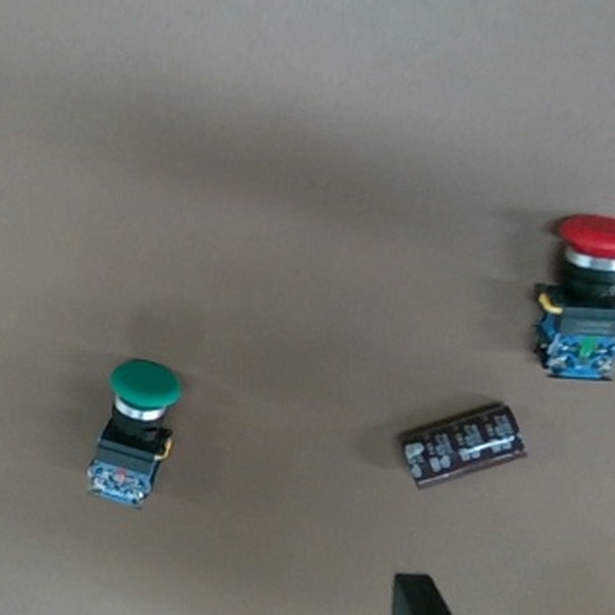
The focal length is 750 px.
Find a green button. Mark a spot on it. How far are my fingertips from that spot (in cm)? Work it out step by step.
Where the fingertips would meet: pixel (179, 592), depth ≈ 16.4 cm
Green button: pixel (149, 385), depth ≈ 40.1 cm
Ahead = object depth − fingertip depth = 40.1 − 16.4 = 23.7 cm
Right of the fingertips ≈ -3.2 cm
Down from the fingertips ≈ -2.5 cm
Total distance = √(ahead² + right² + down²) = √(23.7² + (-3.2)² + (-2.5)²) = 24.0 cm
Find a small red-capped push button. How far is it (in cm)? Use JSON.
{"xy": [600, 238], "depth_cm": 35.1}
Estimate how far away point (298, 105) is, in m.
0.36
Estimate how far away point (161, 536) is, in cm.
46.7
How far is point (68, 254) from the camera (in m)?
0.40
